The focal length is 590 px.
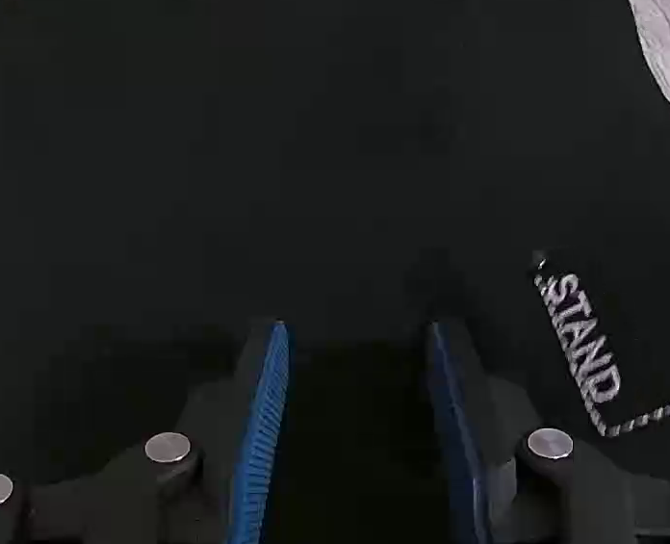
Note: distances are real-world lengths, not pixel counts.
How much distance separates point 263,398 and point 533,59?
120 millimetres

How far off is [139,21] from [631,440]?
20.7 cm

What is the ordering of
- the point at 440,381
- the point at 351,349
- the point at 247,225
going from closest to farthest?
the point at 440,381, the point at 351,349, the point at 247,225

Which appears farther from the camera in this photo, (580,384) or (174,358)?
(174,358)

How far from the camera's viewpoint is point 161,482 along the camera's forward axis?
2.94 inches

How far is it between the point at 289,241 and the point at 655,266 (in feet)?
0.283

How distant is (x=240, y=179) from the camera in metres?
0.156

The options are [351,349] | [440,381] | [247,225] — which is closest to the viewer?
[440,381]

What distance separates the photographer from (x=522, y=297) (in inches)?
4.85

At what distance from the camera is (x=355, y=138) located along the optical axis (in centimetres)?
15.3

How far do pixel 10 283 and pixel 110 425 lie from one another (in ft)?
0.190

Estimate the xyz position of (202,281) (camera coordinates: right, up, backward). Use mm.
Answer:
(-33, -3, -144)

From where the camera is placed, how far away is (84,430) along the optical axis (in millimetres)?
132

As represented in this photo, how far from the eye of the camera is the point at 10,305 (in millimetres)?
152

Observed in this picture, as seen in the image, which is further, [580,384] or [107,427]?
[107,427]

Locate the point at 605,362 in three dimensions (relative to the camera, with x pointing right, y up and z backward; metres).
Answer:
(0.055, -0.020, -0.112)

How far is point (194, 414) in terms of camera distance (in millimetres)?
92

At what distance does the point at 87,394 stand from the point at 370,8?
0.140 meters

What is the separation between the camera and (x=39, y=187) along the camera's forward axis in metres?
0.171

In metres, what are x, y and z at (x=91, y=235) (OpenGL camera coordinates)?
(-0.069, 0.009, -0.158)

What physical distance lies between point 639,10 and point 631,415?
0.135 meters

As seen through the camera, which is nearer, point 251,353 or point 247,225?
point 251,353

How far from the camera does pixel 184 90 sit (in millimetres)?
176
